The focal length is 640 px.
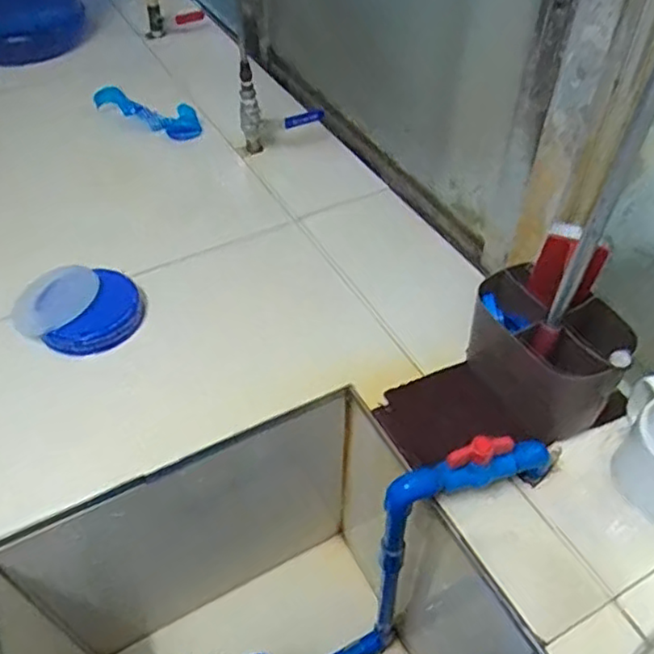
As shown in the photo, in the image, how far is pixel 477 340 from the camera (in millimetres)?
687

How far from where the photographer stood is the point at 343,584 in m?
0.967

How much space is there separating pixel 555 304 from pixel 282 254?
0.394 m

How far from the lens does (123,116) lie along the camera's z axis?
3.710ft

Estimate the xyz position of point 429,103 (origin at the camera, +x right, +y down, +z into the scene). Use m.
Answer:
(0.145, -0.317, 0.911)

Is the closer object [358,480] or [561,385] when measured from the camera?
[561,385]

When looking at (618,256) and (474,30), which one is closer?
(618,256)

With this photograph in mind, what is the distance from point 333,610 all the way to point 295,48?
1019 mm

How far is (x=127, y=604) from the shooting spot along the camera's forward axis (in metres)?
0.809

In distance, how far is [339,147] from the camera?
1.033 m

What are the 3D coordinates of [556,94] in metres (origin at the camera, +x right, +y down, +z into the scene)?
(0.211, -0.213, 0.589)

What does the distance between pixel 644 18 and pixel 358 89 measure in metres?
0.835

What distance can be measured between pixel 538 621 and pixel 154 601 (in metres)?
0.512

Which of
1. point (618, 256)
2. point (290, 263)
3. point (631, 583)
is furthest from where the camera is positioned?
point (290, 263)

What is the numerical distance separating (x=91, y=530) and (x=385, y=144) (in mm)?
698

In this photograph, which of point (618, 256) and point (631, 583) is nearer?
point (631, 583)

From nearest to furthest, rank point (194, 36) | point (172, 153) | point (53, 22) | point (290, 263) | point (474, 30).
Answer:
point (474, 30)
point (290, 263)
point (172, 153)
point (53, 22)
point (194, 36)

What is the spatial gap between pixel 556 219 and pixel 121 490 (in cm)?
50.9

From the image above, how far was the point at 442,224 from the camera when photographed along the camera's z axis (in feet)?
2.962

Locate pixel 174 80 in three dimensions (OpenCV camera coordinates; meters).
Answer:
(-0.346, -0.561, 1.461)

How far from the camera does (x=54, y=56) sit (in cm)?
129.4

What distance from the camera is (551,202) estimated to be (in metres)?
0.642

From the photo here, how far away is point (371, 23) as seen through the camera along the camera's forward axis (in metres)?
1.229
